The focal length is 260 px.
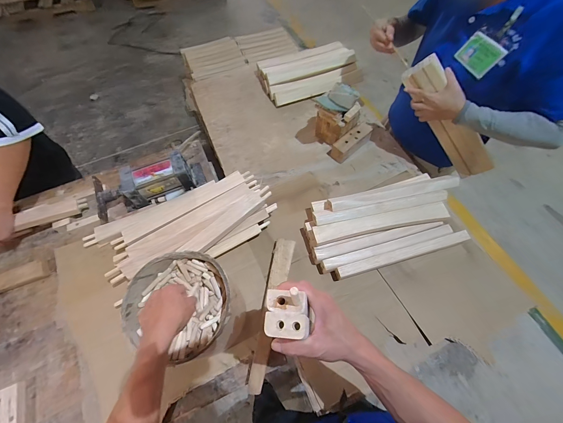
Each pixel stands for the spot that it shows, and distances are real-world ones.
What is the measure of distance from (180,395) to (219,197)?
485 mm

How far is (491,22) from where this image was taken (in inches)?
22.62

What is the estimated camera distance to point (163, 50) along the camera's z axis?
89.24 inches

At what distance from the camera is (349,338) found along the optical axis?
0.349 meters

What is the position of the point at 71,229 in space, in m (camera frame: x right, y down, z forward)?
(-0.614, 0.052, 0.749)

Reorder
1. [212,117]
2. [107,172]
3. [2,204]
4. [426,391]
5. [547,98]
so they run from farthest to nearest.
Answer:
[212,117]
[107,172]
[2,204]
[547,98]
[426,391]

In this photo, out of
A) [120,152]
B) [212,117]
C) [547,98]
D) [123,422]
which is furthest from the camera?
[120,152]

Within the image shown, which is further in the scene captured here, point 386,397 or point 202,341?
point 202,341

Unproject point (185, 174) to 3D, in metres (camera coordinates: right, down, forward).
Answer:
(-0.288, -0.110, 0.769)

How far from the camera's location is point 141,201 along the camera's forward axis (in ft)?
2.496

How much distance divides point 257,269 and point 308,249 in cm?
15.6

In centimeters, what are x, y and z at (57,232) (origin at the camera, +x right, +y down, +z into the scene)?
(-67.9, 6.4, 77.8)

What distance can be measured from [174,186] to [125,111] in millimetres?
1702

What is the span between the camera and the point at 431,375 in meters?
1.247

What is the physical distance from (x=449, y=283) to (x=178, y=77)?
2.229 meters

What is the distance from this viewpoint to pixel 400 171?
827 mm

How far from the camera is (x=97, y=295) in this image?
673 millimetres

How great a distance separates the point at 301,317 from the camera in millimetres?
314

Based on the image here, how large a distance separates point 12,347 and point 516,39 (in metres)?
1.366

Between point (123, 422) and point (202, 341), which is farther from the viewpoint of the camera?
point (202, 341)

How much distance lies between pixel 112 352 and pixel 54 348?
0.148m

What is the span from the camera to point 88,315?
653mm

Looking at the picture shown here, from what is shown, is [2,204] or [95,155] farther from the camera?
[95,155]
